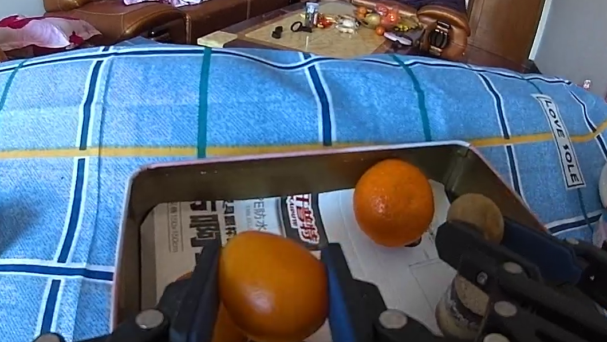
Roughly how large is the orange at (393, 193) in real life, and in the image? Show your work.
Physical size ≈ 4.7 cm
Opposite edges: (393, 159), (393, 247)
Size in the image = 247 − 159 = 88 px
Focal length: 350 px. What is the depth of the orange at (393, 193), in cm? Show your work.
Distance from the camera = focal length × physical size ÷ size in the image = 350 × 4.7 ÷ 88 = 18.7 cm
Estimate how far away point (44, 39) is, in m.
1.014
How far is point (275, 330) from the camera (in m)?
0.093
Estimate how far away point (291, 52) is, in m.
0.272
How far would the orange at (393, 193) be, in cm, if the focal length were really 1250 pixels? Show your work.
Distance from the camera = focal length × physical size ÷ size in the image = 1250 × 4.7 ÷ 88 = 66.8 cm
